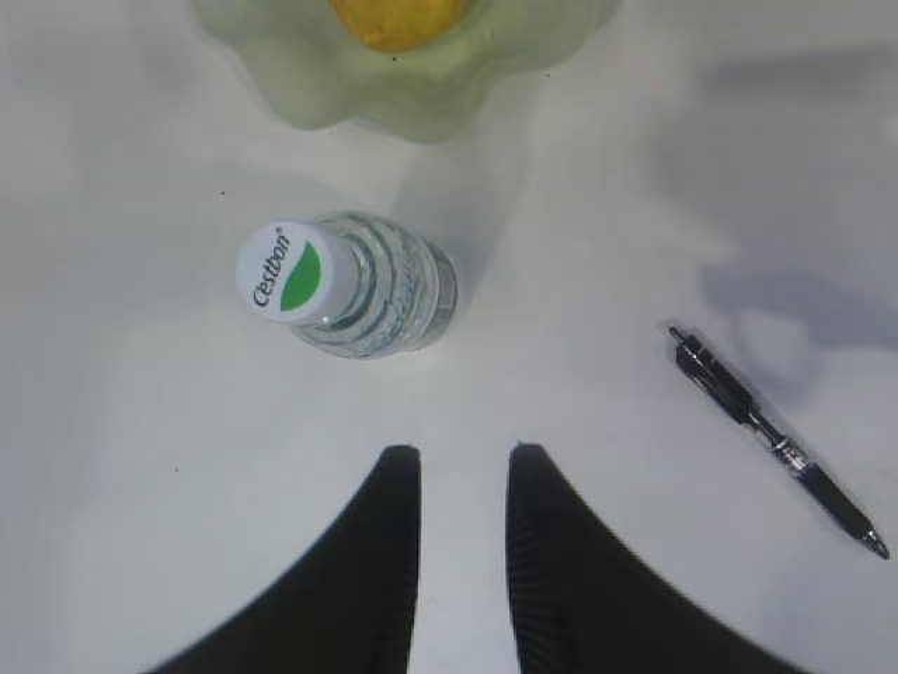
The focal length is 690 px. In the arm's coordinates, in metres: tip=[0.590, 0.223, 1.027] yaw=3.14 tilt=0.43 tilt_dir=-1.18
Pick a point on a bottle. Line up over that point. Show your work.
Bottle: pixel (359, 288)
Going straight down, the gripper lands at: (538, 387)
Error right in the picture: about -0.050 m
Error up in the picture: about 0.043 m
Picture right, in the arm's axes = (cos(yaw), sin(yaw)) = (cos(3.14), sin(3.14)) = (-1.000, 0.002)
Picture up, in the arm's axes = (-sin(yaw), cos(yaw)) = (-0.002, -1.000)
Move = error right * picture right + error up * picture up = -0.050 * (-1.000, 0.002) + 0.043 * (-0.002, -1.000) = (0.050, -0.043) m
Goal = tip + move = (0.590, 0.223) + (0.050, -0.043) = (0.640, 0.180) m
Distance to move = sqrt(0.050^2 + (-0.043)^2) = 0.066 m
Lined up already (within 0.02 m)? 0.066 >= 0.02, so no
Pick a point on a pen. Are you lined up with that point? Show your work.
Pen: pixel (696, 361)
Going straight down, the gripper lands at: (538, 387)
Error right in the picture: about 0.078 m
Error up in the picture: about 0.015 m
Picture right, in the arm's axes = (cos(yaw), sin(yaw)) = (cos(3.14), sin(3.14)) = (-1.000, 0.002)
Picture up, in the arm's axes = (-sin(yaw), cos(yaw)) = (-0.002, -1.000)
Move = error right * picture right + error up * picture up = 0.078 * (-1.000, 0.002) + 0.015 * (-0.002, -1.000) = (-0.078, -0.015) m
Goal = tip + move = (0.590, 0.223) + (-0.078, -0.015) = (0.512, 0.208) m
Distance to move = sqrt((-0.078)^2 + (-0.015)^2) = 0.079 m
Lined up (within 0.02 m)? 0.079 >= 0.02, so no
